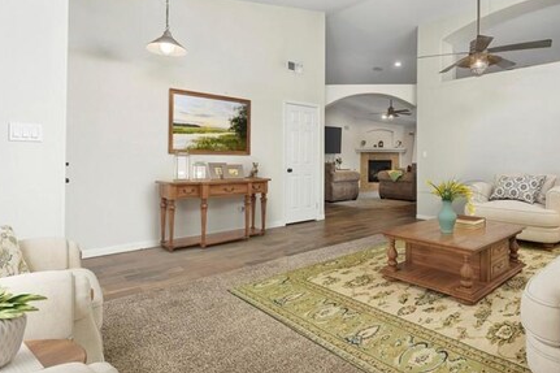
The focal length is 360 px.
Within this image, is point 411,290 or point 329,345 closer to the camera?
point 329,345

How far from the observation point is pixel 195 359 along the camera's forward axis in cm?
206

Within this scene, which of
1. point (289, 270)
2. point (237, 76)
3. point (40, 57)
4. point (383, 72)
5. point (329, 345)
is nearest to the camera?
point (329, 345)

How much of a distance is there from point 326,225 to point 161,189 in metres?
2.54

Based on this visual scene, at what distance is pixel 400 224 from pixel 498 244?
8.94 ft

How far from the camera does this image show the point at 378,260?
143 inches

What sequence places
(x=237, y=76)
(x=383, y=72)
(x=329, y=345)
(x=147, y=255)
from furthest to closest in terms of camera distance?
(x=383, y=72), (x=237, y=76), (x=147, y=255), (x=329, y=345)

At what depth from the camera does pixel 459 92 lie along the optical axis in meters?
5.47

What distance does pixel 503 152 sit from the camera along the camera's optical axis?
4994 millimetres

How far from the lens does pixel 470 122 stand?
17.5ft

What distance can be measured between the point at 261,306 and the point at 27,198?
1732 mm

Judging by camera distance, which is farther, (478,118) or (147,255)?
(478,118)

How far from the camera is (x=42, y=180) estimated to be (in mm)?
2613

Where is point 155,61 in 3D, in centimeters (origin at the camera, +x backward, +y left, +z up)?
(-446, 150, 154)

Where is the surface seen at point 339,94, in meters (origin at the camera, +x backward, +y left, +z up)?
(-7.38, -1.29, 1.96)

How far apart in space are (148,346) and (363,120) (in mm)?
10706

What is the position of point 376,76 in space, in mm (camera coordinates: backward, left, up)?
(-9125, -2574, 2942)

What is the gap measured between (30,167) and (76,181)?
1.63 meters

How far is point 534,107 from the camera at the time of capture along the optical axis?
461cm

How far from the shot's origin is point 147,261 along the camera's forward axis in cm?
396

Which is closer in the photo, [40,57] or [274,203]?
[40,57]

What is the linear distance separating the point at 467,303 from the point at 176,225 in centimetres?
350

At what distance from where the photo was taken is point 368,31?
6292 mm
